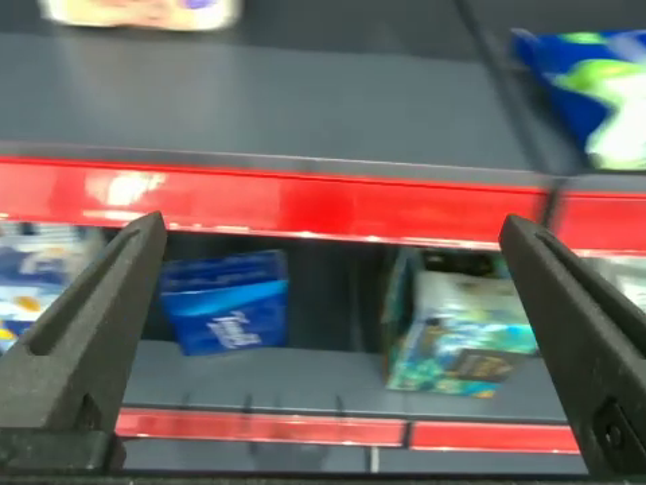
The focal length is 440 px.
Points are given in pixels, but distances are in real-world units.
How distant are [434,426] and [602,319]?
1.865ft

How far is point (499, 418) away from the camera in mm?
608

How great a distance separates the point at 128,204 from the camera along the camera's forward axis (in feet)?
0.84

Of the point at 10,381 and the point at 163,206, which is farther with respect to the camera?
the point at 163,206

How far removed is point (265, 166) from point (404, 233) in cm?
9.2

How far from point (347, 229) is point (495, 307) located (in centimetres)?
27.3

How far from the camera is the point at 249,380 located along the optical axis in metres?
0.62

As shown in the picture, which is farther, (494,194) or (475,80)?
(475,80)

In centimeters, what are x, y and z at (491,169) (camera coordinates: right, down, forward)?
(10.2, -4.4, 27.4)

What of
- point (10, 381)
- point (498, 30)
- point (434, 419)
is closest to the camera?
point (10, 381)

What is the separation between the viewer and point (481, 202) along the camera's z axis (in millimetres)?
268

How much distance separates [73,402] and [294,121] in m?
0.25

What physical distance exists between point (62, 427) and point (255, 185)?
20.0 centimetres

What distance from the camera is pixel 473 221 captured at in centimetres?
27.1

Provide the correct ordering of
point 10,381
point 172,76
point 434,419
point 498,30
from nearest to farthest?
point 10,381 → point 172,76 → point 498,30 → point 434,419

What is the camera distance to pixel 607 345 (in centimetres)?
8.5

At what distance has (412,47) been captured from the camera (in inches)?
14.63

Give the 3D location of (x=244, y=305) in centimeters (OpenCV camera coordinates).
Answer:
(-9.8, 7.9, 55.6)

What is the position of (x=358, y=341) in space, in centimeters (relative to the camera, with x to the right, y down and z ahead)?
(5.4, 14.7, 66.5)

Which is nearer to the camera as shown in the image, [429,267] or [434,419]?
[429,267]

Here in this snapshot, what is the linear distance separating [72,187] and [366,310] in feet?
1.69

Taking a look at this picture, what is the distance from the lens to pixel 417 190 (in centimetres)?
26.4

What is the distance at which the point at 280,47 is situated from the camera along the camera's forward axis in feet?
1.17
